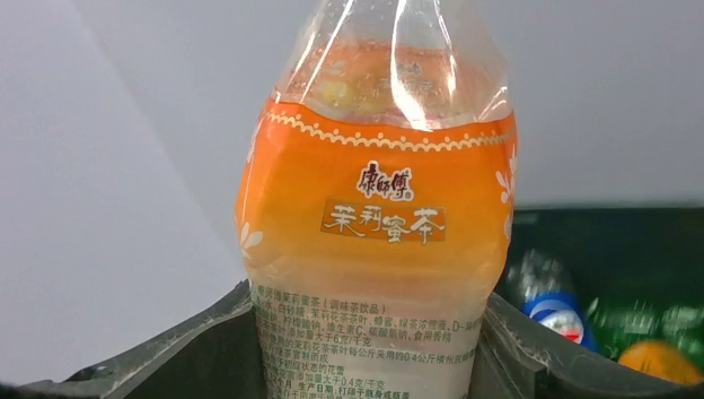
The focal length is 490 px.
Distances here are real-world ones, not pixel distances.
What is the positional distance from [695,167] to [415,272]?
1.357 ft

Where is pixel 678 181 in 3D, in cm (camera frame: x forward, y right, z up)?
(40.9, 28.3, 1.6)

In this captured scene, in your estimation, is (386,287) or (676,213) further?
(676,213)

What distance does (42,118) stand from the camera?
69.8cm

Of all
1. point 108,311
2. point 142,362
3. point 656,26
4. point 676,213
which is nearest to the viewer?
point 142,362

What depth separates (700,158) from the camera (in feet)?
1.282

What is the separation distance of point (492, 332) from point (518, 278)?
0.421 m

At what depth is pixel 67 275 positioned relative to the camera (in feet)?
2.337

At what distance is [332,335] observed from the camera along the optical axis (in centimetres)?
9.8

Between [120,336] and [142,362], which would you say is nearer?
[142,362]

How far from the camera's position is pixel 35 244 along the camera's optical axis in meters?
0.685

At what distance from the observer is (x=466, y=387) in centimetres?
10.2

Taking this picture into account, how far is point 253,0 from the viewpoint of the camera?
56.0 cm

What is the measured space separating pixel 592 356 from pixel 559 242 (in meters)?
0.446

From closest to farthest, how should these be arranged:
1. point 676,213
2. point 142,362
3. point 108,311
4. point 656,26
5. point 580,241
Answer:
point 142,362 < point 656,26 < point 676,213 < point 580,241 < point 108,311

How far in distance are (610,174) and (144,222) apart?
677mm

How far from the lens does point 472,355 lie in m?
0.100

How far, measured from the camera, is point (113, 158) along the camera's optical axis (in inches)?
30.18

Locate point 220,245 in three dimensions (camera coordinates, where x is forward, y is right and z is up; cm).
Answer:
(90.0, -23.8, -8.5)

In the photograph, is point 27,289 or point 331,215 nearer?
point 331,215

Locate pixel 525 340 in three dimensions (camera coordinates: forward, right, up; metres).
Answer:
(0.088, 0.032, -0.026)

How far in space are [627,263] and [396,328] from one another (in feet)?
1.461

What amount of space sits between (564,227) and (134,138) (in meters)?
0.649
